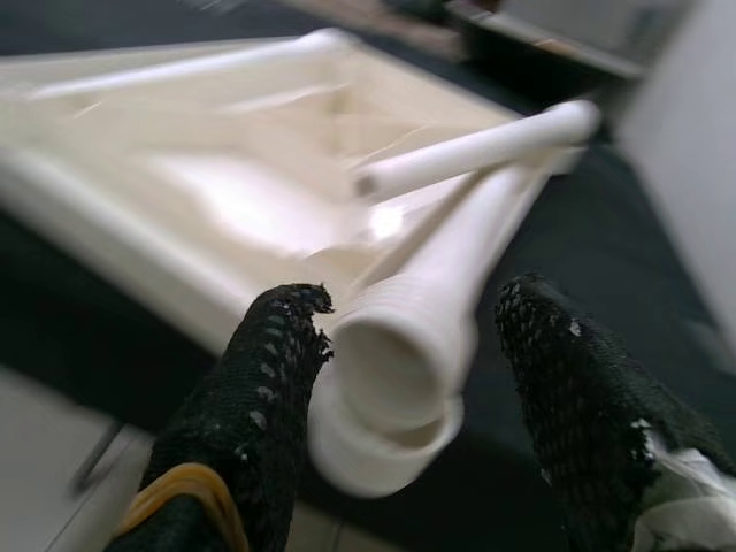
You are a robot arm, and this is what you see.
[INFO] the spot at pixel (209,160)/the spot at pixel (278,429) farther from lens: the spot at pixel (209,160)
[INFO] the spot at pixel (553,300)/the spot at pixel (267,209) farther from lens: the spot at pixel (267,209)
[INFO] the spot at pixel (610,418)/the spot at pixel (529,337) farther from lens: the spot at pixel (529,337)
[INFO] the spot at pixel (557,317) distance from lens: 0.08 m
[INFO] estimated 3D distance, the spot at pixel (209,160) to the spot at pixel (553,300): 0.29 m
